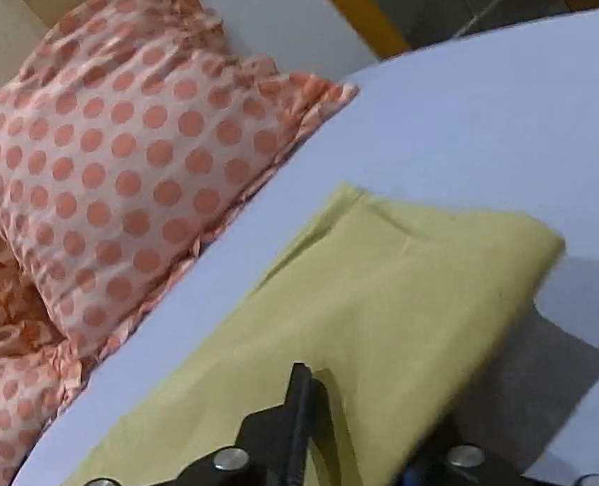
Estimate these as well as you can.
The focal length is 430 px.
What is the distance between the camera and pixel (383, 77)?
Looks like 452 mm.
What's the z-distance of pixel (445, 391) from the camera?
About 89 mm.
How far is it from pixel (114, 275) over to pixel (570, 220)?
Just about 422 mm.
Work out how far pixel (590, 404) is from the camera's viewpoint.
The camera is 83 mm from pixel (590, 404).
is pixel (569, 290) further away than 70 mm from cam
(yes/no)
Yes.
Find the depth of pixel (492, 116).
223 mm or so.
distance from camera to pixel (570, 220)?
Maybe 129 mm.
Please tell me the depth of pixel (114, 275) as seen from the camera.
The camera is 433 mm from pixel (114, 275).
